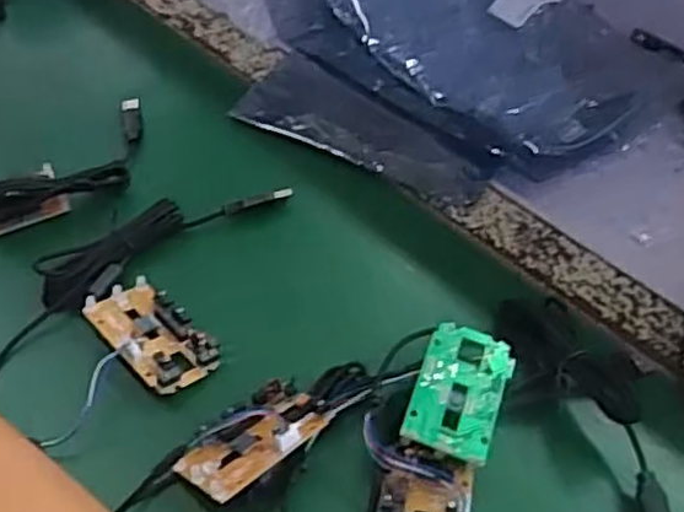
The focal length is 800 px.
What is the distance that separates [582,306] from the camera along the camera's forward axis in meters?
0.51

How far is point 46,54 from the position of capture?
2.206 ft

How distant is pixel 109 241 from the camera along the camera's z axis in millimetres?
499

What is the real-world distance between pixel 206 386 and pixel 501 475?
167mm

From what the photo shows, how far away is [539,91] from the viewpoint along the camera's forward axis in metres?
0.59

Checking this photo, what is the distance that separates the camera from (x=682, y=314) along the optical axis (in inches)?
20.12

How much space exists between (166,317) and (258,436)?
100mm

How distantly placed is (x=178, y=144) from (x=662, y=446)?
38.7cm

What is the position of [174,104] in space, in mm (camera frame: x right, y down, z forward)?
(-134, -121, 633)

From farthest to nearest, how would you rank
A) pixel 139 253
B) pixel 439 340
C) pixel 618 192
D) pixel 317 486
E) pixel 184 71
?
pixel 184 71
pixel 618 192
pixel 139 253
pixel 439 340
pixel 317 486

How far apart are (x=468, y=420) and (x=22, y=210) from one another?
0.31 m

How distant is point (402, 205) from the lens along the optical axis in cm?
55.9

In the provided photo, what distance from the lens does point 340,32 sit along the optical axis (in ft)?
2.29

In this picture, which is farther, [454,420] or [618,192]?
[618,192]

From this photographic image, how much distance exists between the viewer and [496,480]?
42.5 cm

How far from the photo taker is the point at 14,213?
0.52 m

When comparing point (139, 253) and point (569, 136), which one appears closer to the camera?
point (139, 253)

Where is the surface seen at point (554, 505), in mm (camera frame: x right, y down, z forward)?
(110, 130, 422)

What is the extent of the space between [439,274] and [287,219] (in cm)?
10.9

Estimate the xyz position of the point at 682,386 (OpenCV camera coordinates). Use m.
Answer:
(0.199, 0.076, 0.476)

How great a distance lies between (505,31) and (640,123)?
129mm

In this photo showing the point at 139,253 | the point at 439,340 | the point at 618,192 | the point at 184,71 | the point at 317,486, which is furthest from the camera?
the point at 184,71
